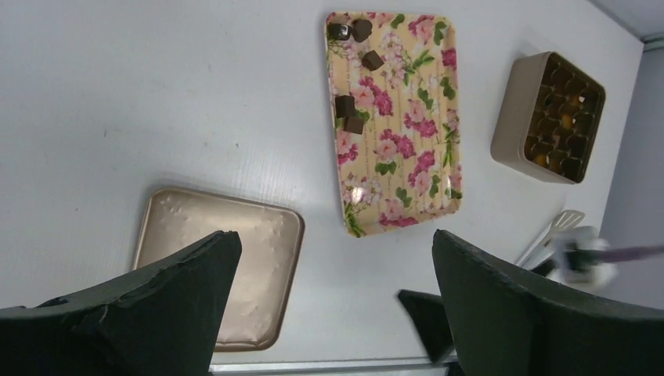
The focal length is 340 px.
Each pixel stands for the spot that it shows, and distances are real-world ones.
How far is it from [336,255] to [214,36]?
31.4 cm

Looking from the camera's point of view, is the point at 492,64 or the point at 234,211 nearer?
the point at 234,211

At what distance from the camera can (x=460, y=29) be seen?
52.3 centimetres

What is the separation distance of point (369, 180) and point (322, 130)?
0.10m

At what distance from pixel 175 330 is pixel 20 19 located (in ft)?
1.26

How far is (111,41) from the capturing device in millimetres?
341

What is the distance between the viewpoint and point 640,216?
723mm

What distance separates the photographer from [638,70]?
29.85 inches

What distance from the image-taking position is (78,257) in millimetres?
350

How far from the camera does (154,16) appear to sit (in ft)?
1.16

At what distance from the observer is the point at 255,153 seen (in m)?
0.41

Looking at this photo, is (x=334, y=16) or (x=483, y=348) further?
(x=334, y=16)

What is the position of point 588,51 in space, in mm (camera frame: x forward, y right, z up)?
(665, 500, 278)

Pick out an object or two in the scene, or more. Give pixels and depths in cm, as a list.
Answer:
- chocolate [373, 59]: 44.2 cm

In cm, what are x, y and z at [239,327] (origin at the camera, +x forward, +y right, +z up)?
(42.9, -12.3, -17.2)

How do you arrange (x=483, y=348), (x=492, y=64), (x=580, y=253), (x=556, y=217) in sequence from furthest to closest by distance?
(x=556, y=217) → (x=492, y=64) → (x=580, y=253) → (x=483, y=348)

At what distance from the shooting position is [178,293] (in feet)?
0.31

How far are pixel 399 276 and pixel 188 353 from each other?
0.46 m
